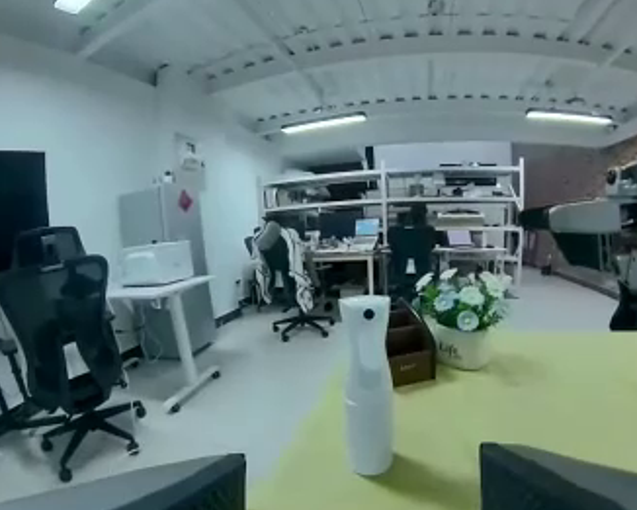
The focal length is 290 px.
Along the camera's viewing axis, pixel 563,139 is 375 centimetres out.
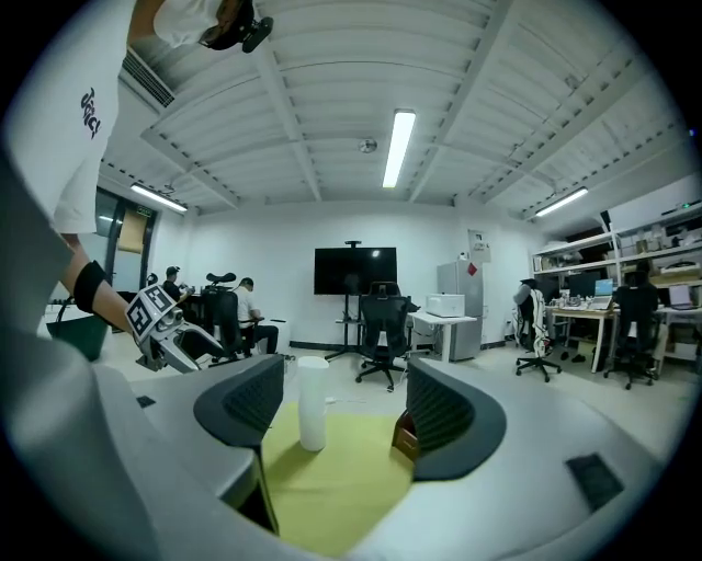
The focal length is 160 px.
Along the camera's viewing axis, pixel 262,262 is 287 centimetres out.
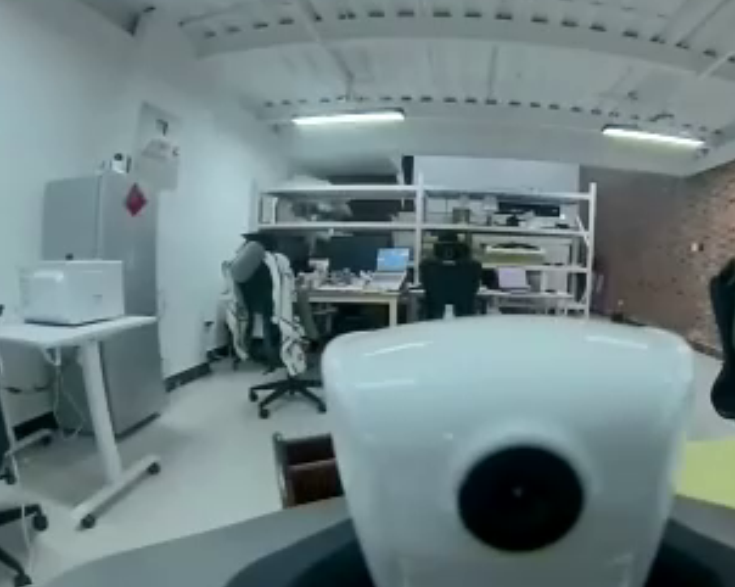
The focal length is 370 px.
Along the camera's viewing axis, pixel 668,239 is 414 centimetres out.
